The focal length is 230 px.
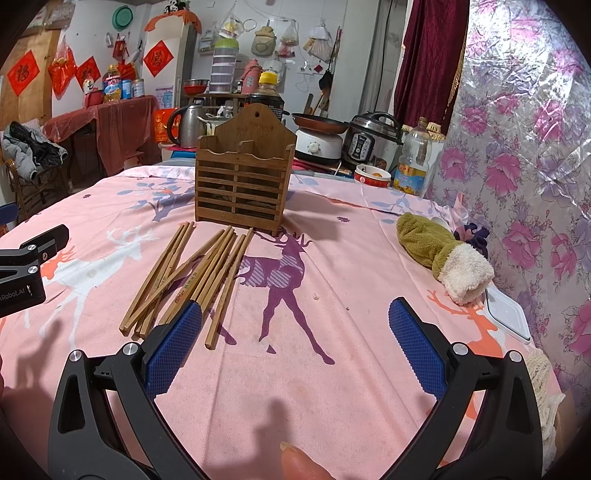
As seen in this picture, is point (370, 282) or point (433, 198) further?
point (433, 198)

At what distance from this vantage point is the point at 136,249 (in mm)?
250

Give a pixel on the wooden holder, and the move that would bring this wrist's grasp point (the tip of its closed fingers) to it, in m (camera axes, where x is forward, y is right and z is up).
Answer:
(246, 185), offset (0.196, -0.075, 0.112)

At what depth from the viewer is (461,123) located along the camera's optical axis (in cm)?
48.4

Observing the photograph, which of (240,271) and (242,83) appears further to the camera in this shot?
(242,83)

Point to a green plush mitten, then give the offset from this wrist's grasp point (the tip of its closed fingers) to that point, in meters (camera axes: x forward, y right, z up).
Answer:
(440,255), offset (0.162, 0.215, 0.008)

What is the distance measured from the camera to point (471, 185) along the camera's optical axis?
19.15 inches

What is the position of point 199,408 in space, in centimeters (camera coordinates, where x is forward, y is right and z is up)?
(11.5, -6.8, -12.1)

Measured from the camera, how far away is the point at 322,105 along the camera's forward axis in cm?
206.7

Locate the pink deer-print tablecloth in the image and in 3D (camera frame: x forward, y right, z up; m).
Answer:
(332,314), at (0.219, 0.037, -0.079)

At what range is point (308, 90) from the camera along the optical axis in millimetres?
2057

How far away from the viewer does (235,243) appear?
312mm

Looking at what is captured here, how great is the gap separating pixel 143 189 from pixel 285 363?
494 millimetres

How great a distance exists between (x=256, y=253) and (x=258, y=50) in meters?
2.47

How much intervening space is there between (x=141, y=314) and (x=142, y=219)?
0.705 feet

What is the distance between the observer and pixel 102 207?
0.33m

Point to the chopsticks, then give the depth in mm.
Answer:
[196, 273], 234 mm

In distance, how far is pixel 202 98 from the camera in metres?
1.84

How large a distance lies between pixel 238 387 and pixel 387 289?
0.21 meters

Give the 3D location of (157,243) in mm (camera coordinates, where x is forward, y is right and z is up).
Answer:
(273, -192, -10)
